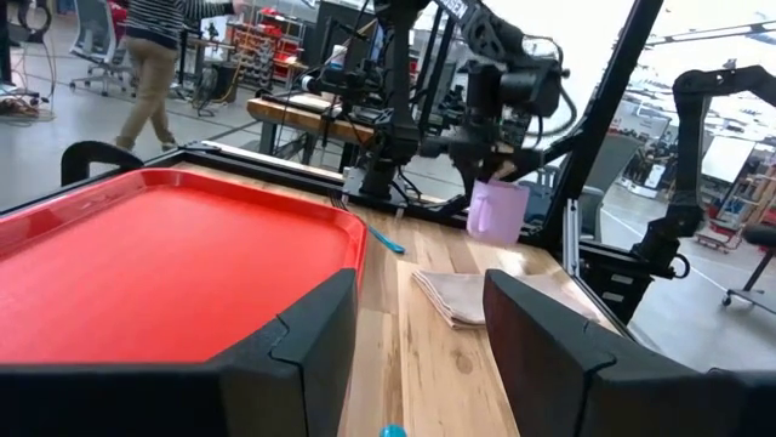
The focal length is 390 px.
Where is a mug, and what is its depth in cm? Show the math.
Location: (500, 198)
Edges: (491, 242), (503, 183)
Span in the image = sqrt((503 - 491)**2 + (242 - 183)**2) = 60 px
Physical span ~ 9.1 cm
Distance from the camera = focal length * physical span / span in the image = 390 * 9.1 / 60 = 59.1 cm
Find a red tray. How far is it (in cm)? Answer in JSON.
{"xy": [154, 262], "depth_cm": 41.0}
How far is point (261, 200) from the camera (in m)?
0.62
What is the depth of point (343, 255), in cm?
53.4
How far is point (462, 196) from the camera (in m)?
0.75
